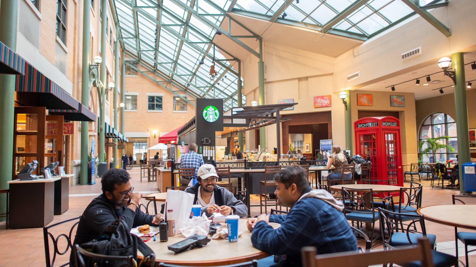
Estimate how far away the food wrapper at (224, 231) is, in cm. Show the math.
Edge pixels: (212, 236), (242, 234)
True span: about 20.9 cm
Apparent span = sqrt((242 - 212)^2 + (236 - 234)^2) = 30 px
Focal length: about 310 px
Depth = focal length * true span / apparent span = 310 * 20.9 / 30 = 216.0 cm
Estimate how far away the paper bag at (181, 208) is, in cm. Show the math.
Edge pixels: (184, 191), (175, 231)
True span: about 30.0 cm
Apparent span = sqrt((184 - 175)^2 + (231 - 191)^2) = 41 px
Depth = focal length * true span / apparent span = 310 * 30.0 / 41 = 226.8 cm
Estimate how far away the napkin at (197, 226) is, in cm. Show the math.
Edge pixels: (179, 228), (209, 228)
True span: about 22.3 cm
Apparent span = 209 - 179 = 30 px
Depth = focal length * true span / apparent span = 310 * 22.3 / 30 = 230.4 cm
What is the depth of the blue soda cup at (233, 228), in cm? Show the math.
Edge pixels: (232, 214), (231, 242)
True span: about 18.2 cm
Apparent span = sqrt((232 - 231)^2 + (242 - 214)^2) = 28 px
Depth = focal length * true span / apparent span = 310 * 18.2 / 28 = 201.5 cm
